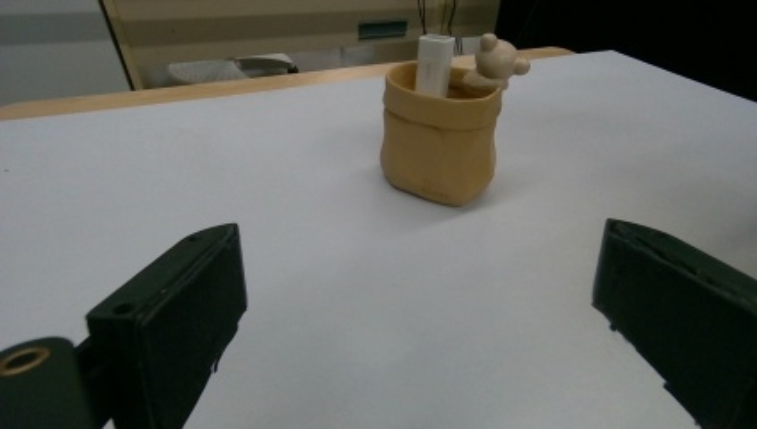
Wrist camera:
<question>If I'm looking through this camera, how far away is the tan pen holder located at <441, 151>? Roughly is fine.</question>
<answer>25 cm</answer>
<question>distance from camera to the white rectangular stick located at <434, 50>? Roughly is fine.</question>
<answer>24 cm</answer>
